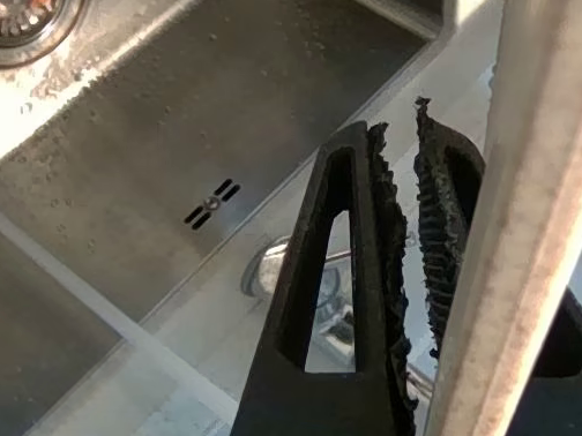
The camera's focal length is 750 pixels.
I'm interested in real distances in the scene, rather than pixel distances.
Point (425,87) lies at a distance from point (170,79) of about 0.224 m.
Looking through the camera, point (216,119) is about 0.621 m away.
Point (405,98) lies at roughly 0.633 m from the camera.
